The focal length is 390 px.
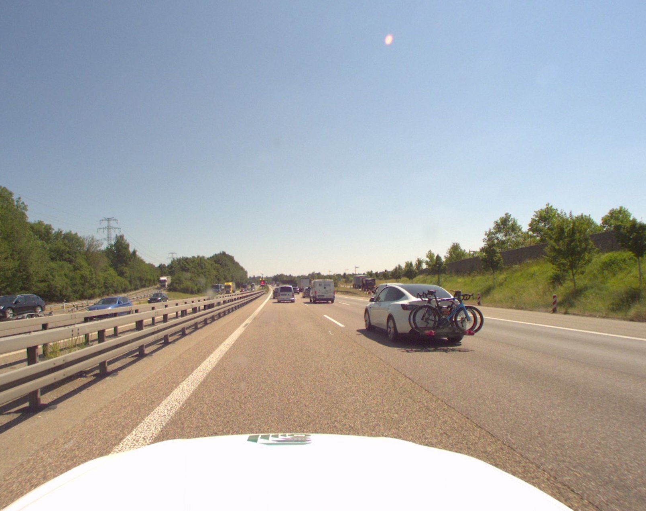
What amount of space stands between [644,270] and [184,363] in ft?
94.5

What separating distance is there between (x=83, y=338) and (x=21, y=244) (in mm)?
54115

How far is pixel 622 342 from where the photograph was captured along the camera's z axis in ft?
37.2

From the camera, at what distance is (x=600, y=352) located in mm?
9524

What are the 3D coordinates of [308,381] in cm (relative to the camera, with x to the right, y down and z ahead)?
(-27, 203, 623)

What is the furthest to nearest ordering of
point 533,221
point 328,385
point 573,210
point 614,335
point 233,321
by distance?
point 533,221, point 573,210, point 233,321, point 614,335, point 328,385

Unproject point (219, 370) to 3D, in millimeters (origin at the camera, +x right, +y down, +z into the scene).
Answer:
(-2003, 2142, 7023)

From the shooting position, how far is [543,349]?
9.81 metres

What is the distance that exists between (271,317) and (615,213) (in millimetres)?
69270

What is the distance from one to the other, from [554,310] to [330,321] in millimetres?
14273

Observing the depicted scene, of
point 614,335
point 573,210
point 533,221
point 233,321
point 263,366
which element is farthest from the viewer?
point 533,221

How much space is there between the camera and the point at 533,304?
87.6 feet

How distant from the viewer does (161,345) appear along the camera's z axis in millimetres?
10018

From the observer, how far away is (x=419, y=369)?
725 centimetres

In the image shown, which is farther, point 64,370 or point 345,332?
point 345,332

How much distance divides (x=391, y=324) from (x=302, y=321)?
7.28 metres

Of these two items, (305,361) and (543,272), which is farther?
(543,272)

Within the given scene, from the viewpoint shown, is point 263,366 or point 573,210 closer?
point 263,366

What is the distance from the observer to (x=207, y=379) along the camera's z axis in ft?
20.7

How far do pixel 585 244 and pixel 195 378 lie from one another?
30434 mm

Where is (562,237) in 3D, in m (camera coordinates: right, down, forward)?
(15.97, -1.06, 29.14)

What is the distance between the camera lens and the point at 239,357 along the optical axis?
8330 mm

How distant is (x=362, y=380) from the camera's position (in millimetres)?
6407
